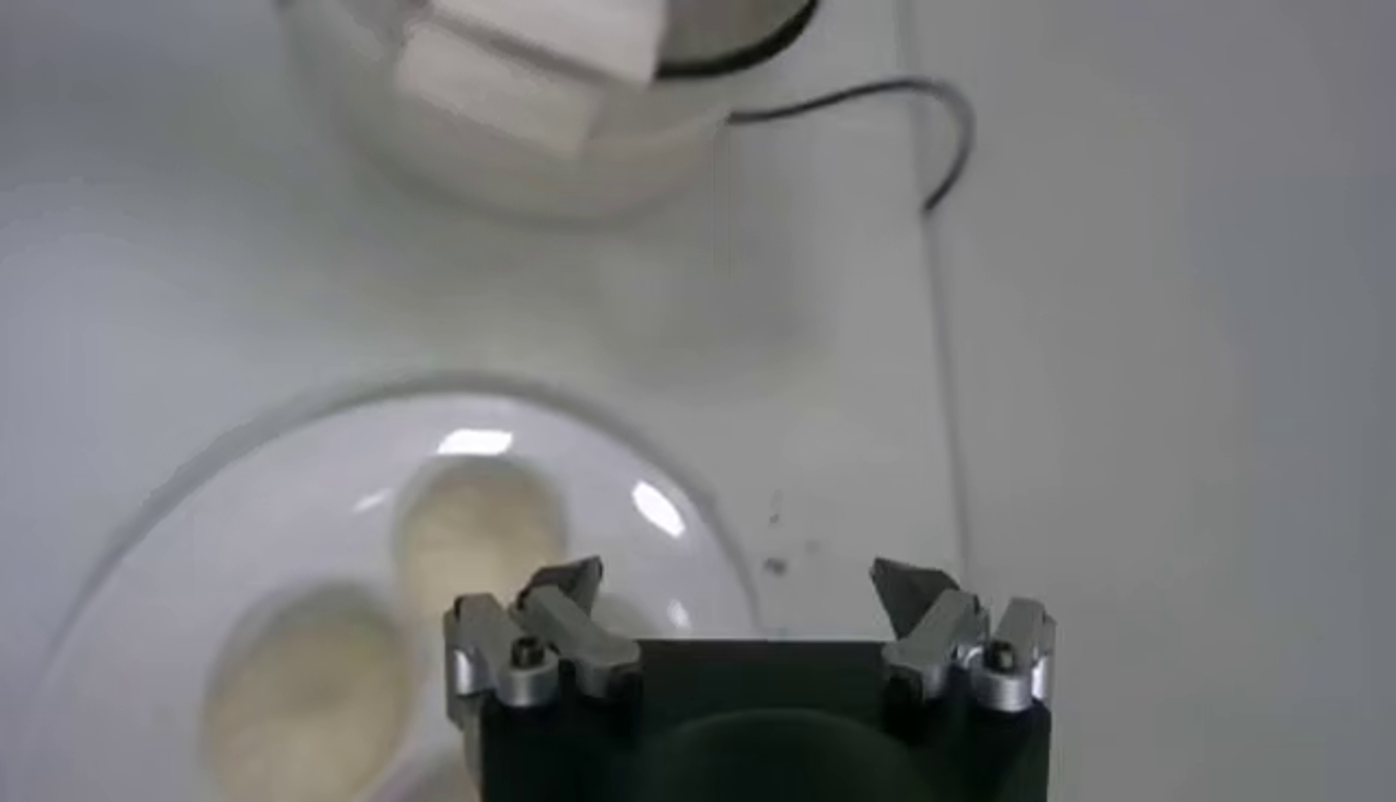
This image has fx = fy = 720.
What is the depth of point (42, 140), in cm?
34.6
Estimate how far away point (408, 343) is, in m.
0.385
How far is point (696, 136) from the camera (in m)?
0.449
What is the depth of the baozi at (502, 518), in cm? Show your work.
Actual size ≈ 8.5 cm
Edge pixels: (393, 551), (561, 501)
Size in the image = sqrt((561 - 393)^2 + (551 - 501)^2) = 175 px
Distance from the camera = focal length * actual size / size in the image = 720 * 8.5 / 175 = 35.0 cm
